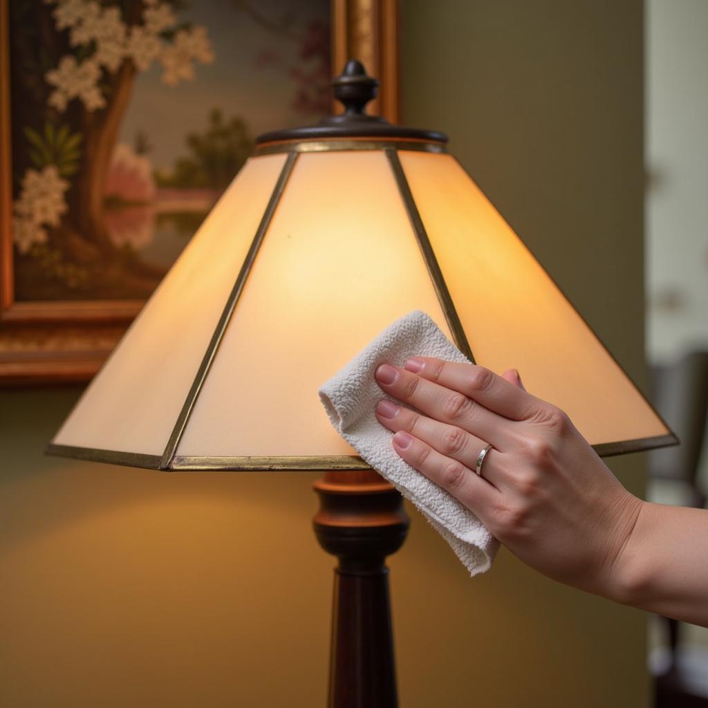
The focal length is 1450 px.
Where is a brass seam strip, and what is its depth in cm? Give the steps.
Pixel: (228, 314)
Edge pixels: (162, 469), (294, 152)
Size in the image = sqrt((294 - 162)**2 + (469 - 152)**2) = 343 px
True size ~ 19.8 cm
Distance from the camera = focal length * true size / size in the image = 1450 * 19.8 / 343 = 83.7 cm
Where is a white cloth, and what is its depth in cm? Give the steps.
Pixel: (377, 440)
Edge pixels: (368, 346), (470, 573)
Size in the image = sqrt((470 - 368)**2 + (573 - 346)**2) = 249 px
True size ~ 13.8 cm
Distance from the camera = focal length * true size / size in the image = 1450 * 13.8 / 249 = 80.4 cm
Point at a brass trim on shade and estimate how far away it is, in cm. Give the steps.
Pixel: (287, 461)
Edge pixels: (49, 452), (673, 444)
Size in the image = sqrt((673 - 49)**2 + (452 - 444)**2) = 624 px
True size ~ 34.2 cm
Distance from the camera = focal length * true size / size in the image = 1450 * 34.2 / 624 = 79.5 cm
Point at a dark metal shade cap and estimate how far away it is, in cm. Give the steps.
Pixel: (353, 115)
Edge pixels: (256, 140), (444, 134)
Size in the image = sqrt((444 - 256)**2 + (140 - 134)**2) = 188 px
True size ~ 11.9 cm
Distance from the camera = focal length * true size / size in the image = 1450 * 11.9 / 188 = 91.8 cm
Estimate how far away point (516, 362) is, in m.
0.846
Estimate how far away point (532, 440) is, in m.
0.794
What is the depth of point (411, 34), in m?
1.197
